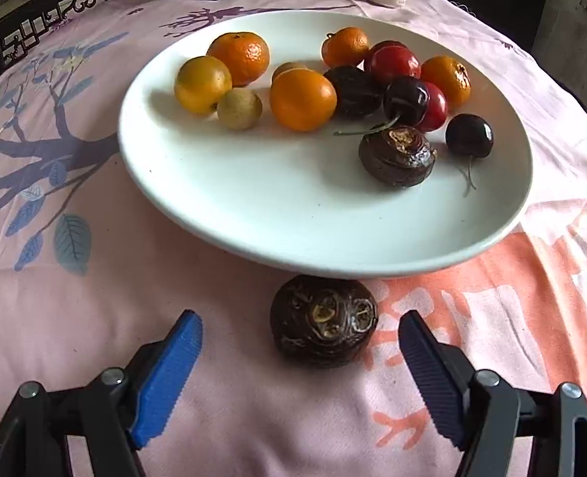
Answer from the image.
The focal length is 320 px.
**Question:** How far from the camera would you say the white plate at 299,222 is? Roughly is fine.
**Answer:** 6 inches

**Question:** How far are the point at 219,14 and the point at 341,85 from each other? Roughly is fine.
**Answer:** 10 inches

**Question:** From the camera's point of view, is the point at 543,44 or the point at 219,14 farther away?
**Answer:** the point at 543,44

